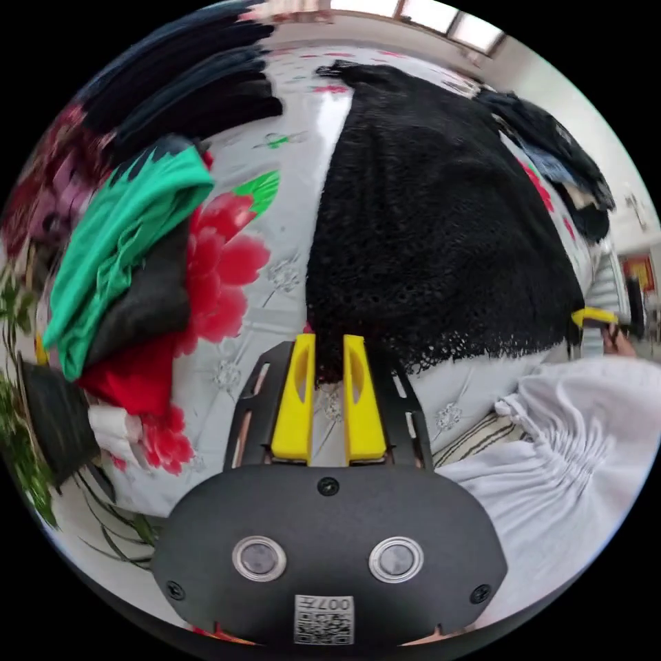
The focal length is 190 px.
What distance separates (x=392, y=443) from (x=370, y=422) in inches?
0.47

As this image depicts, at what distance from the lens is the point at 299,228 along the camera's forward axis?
17.2 centimetres

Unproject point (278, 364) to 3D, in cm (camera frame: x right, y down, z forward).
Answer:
(-2.7, 1.4, 9.4)

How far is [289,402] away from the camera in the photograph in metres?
0.08

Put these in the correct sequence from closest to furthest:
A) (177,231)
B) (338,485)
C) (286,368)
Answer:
(338,485) < (286,368) < (177,231)

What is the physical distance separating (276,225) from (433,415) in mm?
239

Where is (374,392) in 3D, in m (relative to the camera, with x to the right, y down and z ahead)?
(0.019, 0.025, 0.084)

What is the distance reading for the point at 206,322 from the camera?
0.17 meters

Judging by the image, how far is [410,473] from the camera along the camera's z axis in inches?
1.90

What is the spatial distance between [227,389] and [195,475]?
12.7 centimetres

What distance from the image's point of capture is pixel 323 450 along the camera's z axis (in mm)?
162

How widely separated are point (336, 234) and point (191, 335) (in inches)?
6.96

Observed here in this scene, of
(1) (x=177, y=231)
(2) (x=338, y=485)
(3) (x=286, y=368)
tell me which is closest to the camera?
(2) (x=338, y=485)

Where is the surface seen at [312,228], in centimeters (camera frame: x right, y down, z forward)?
(-2.0, -10.7, 17.3)

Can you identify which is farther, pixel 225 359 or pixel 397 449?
pixel 225 359

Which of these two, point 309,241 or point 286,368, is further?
point 309,241

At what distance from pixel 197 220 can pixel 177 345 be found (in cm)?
14.1

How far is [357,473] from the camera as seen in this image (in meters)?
0.05

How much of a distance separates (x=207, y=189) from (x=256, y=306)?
119 millimetres

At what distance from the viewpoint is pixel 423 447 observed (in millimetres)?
62

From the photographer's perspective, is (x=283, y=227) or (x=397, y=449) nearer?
(x=397, y=449)

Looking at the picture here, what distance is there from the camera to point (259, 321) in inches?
6.58

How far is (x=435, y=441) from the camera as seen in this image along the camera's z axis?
15.9cm
